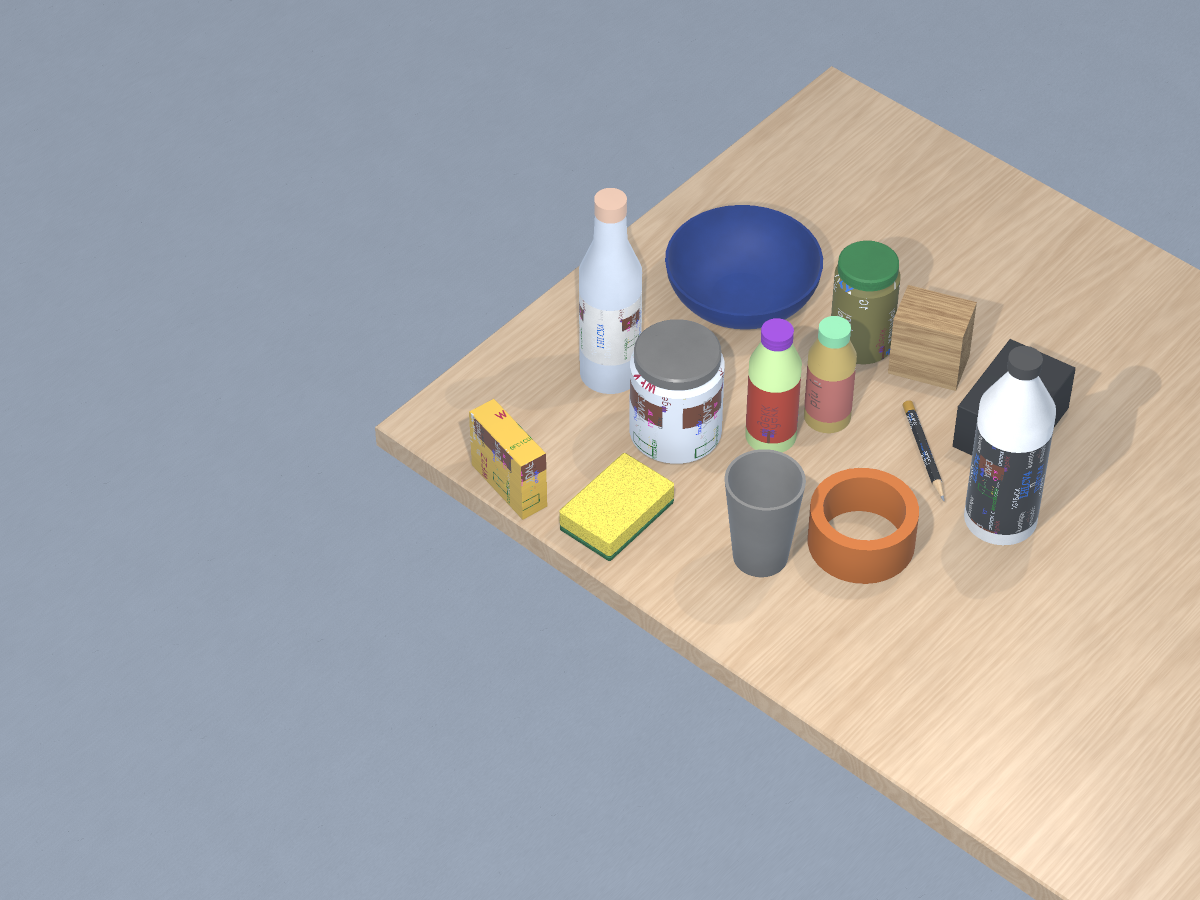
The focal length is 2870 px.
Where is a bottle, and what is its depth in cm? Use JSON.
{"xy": [830, 377], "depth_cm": 269.8}
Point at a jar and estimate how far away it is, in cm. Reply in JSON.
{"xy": [676, 391], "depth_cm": 265.4}
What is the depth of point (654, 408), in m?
2.673
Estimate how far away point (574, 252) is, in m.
4.032
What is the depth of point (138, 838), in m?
3.378
